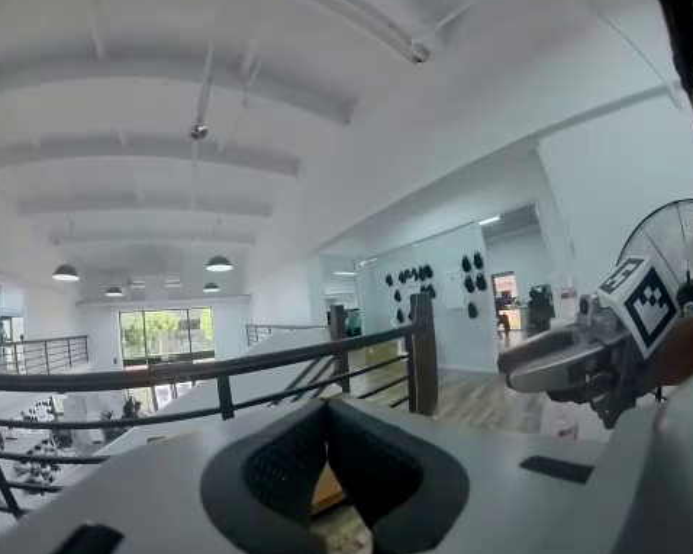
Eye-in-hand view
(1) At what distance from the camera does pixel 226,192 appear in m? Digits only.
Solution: 3.92
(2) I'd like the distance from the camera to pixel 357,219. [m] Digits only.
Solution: 2.61
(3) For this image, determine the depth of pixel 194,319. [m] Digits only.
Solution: 5.62
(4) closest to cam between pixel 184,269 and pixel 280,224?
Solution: pixel 280,224
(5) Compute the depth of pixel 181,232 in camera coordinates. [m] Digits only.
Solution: 4.61
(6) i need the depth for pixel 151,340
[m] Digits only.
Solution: 4.82
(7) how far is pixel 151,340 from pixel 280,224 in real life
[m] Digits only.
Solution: 5.27
